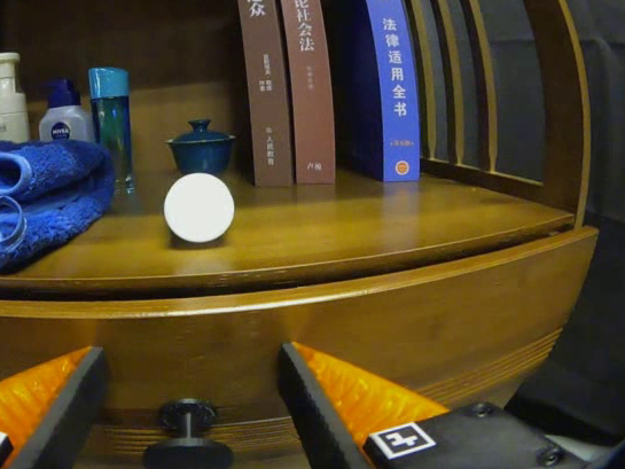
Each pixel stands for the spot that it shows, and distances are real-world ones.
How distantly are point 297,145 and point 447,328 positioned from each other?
24.1 centimetres

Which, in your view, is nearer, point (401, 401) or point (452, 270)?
point (401, 401)

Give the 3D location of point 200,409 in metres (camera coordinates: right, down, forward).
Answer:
(-0.039, 0.083, 0.133)

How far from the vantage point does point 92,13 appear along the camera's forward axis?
0.34 m

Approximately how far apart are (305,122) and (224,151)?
0.308ft

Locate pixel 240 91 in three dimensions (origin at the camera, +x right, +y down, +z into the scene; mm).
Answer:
(-85, -213, 449)

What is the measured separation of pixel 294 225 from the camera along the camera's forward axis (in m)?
0.22

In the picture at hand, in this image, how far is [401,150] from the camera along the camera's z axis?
349 mm

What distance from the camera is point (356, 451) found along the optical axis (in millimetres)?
78

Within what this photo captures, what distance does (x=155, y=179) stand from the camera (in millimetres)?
375

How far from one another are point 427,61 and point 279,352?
1.220 ft

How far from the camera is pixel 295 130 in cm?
33.6

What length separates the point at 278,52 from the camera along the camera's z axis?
299mm

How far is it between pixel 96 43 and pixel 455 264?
1.602ft

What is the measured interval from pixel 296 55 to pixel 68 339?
31.3 centimetres

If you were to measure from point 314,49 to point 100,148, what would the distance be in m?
0.22

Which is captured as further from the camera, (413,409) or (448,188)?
(448,188)

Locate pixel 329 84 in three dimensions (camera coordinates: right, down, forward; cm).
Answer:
(2.3, -15.5, 32.1)

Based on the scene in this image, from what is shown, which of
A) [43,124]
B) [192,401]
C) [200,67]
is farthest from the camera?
[200,67]

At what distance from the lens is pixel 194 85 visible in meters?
0.43

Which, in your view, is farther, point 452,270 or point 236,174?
point 236,174

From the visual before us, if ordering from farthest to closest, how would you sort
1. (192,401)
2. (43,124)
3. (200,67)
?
1. (200,67)
2. (43,124)
3. (192,401)

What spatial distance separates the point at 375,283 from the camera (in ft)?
0.50
